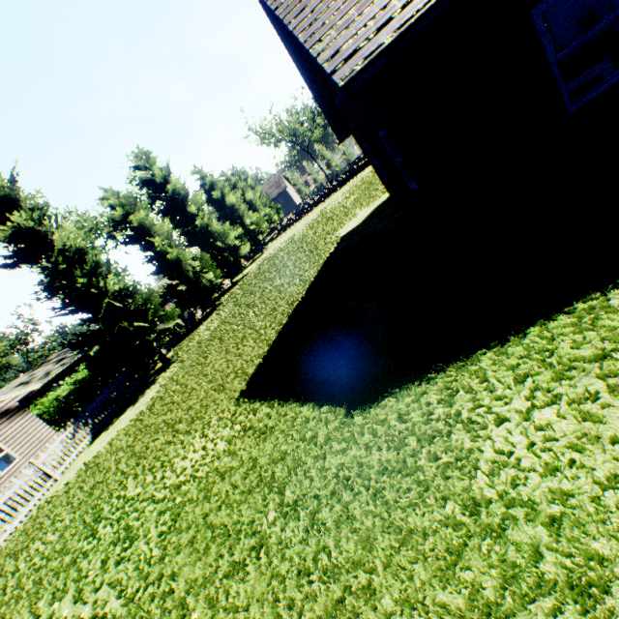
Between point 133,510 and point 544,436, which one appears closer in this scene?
point 544,436

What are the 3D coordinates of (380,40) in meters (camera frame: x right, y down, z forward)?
(1.07, -4.05, 4.65)

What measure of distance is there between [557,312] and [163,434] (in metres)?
8.47

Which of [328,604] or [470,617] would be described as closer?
[470,617]

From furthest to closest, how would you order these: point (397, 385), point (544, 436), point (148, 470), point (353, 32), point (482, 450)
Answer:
point (148, 470) → point (353, 32) → point (397, 385) → point (482, 450) → point (544, 436)

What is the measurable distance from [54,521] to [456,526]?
413 inches

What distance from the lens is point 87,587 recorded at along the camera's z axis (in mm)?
4820

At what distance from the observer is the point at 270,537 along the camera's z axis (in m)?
3.32

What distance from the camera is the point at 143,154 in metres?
26.2

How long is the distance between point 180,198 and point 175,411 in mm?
23945

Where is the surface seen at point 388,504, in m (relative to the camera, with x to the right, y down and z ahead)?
(0.71, 1.75, 2.77)

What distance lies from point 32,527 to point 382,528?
11370 millimetres

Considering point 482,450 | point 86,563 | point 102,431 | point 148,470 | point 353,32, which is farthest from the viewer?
point 102,431

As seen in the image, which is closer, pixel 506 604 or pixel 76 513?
pixel 506 604

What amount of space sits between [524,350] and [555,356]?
0.32 meters

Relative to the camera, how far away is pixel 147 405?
473 inches

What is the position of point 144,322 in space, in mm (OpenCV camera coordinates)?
(-8313, 658, 15602)

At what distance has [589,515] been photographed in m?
1.92

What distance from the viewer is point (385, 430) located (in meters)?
3.40

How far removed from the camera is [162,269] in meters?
21.8

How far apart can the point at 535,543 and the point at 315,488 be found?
2.07 m

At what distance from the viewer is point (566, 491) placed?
2.07 metres

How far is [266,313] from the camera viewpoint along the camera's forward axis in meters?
11.2
